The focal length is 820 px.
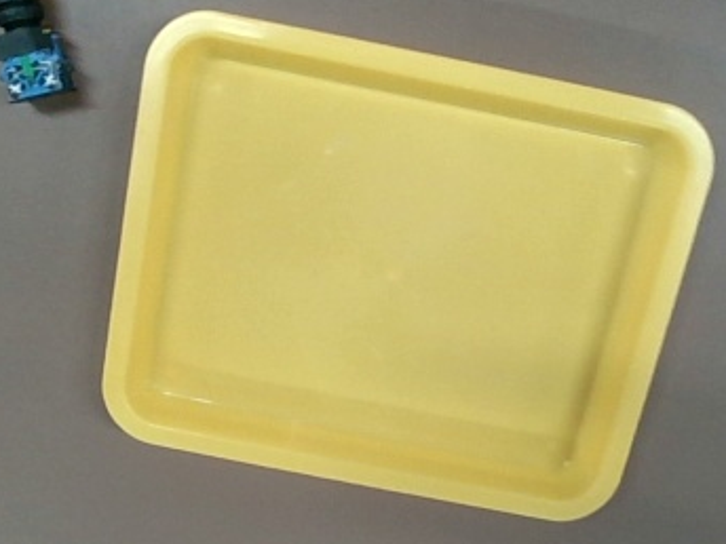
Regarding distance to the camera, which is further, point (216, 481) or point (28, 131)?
point (216, 481)

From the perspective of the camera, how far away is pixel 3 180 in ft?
1.67

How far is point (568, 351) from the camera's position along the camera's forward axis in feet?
1.74

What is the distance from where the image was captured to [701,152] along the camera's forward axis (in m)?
0.48

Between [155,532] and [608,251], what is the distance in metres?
0.36

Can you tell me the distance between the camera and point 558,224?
51.7 centimetres

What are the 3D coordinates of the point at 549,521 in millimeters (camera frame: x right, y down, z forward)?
(127, 171, 552)

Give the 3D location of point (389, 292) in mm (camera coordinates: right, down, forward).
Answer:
(16, 13, 523)

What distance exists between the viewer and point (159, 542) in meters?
0.55

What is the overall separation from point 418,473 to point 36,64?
1.120 feet

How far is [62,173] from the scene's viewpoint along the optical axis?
0.51 m

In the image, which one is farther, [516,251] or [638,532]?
[638,532]

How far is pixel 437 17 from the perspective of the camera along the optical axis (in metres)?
0.49

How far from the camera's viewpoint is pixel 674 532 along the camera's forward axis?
0.55m

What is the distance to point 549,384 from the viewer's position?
53.6 cm

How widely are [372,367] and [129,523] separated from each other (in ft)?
0.67

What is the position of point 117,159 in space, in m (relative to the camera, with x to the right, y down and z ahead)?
(-0.153, -0.070, 0.507)

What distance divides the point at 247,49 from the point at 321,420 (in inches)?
9.39

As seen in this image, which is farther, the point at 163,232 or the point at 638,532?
the point at 638,532

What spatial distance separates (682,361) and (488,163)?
7.13 inches

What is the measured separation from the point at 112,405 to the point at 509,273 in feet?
0.87
